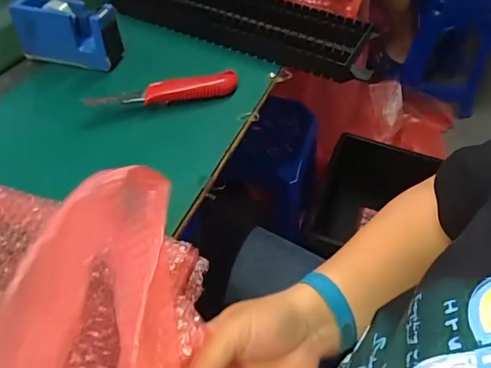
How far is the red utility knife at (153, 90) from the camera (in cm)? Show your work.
Edges: (85, 105), (238, 81)
Actual span across the line of sight ≈ 19.8 cm
Span in the image = √((238 - 85)² + (105 - 81)²) = 155 px
Focal length ≈ 420 px
Distance = focal length × actual span / span in the image = 420 × 19.8 / 155 = 53.7 cm
